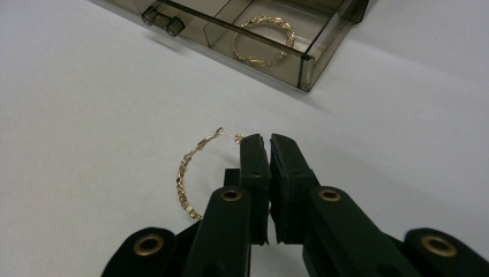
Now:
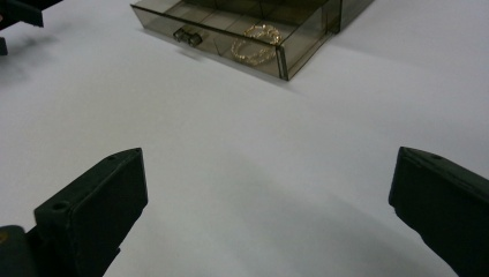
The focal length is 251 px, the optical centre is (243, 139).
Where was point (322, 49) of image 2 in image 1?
[341, 45]
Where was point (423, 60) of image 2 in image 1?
[464, 68]
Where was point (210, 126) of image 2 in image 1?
[216, 158]
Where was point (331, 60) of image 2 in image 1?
[356, 63]
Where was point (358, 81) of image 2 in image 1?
[392, 95]
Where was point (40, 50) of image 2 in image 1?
out of view
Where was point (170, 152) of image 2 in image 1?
[168, 199]
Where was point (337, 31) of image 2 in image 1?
[358, 21]
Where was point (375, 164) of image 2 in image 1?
[431, 215]
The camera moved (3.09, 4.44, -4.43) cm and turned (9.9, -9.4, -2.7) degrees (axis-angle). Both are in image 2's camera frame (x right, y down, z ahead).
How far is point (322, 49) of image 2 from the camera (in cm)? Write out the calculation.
In image 1: (341, 45)
Lens distortion: small
Corrected for the turn = (341, 45) rotated by (-9.9, 9.4, 2.7) degrees = (390, 92)
Parallax in x = 390 - 322 = 68 px
Pixels from centre = 390 - 243 = 147 px
Depth = (focal length * move right - pixels from centre * move ahead) / parallax = (251 * 3.09 - 147 * (-4.43)) / 68 = (775.59 - (-651.21)) / 68 = 1426.8 / 68 = 21.0 cm
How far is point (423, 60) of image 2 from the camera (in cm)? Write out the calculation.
In image 1: (464, 68)
Lens distortion: small
Corrected for the turn = (464, 68) rotated by (-9.9, 9.4, 2.7) degrees = (543, 117)
Parallax in x = 543 - 423 = 120 px
Pixels from centre = 543 - 243 = 300 px
Depth = (focal length * move right - pixels from centre * move ahead) / parallax = (251 * 3.09 - 300 * (-4.43)) / 120 = (775.59 - (-1329)) / 120 = 2104.59 / 120 = 17.5 cm
